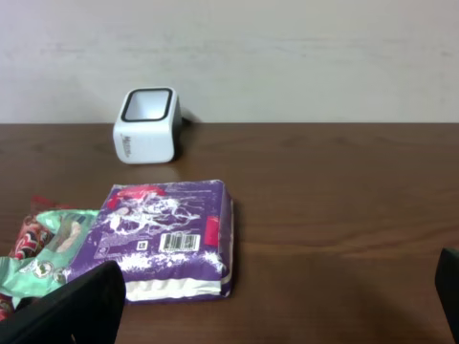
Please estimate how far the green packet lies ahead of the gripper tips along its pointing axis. Something like 11.6cm.
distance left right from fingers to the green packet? My estimate is 19.8cm to the left.
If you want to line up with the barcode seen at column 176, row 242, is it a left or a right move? For the barcode seen at column 176, row 242, it's left.
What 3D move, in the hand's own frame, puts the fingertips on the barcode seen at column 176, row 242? The gripper should go 8.0cm to the left, 8.8cm down and 13.5cm forward.
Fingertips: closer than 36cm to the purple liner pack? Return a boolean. True
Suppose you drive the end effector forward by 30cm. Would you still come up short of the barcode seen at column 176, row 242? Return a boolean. False
